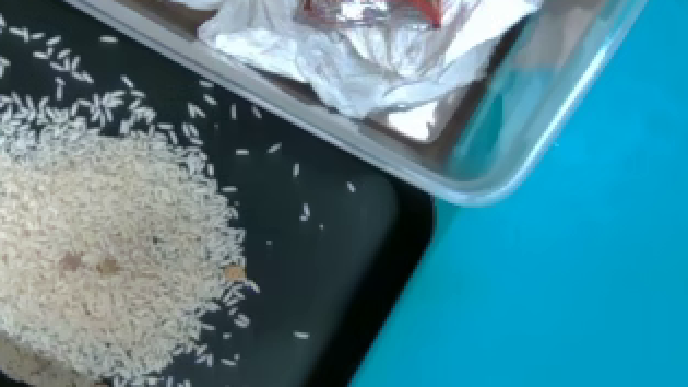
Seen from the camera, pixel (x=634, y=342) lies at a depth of thirty-four centimetres.
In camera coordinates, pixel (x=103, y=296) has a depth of thirty-two centimetres.
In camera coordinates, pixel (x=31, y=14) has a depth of thirty-one centimetres.
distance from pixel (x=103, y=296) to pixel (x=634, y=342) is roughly twenty-five centimetres
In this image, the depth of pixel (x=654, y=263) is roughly thirty-three centimetres.
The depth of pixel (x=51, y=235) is thirty-two centimetres.
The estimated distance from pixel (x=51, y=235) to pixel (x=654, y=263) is twenty-eight centimetres.
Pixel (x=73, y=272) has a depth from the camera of thirty-two centimetres.
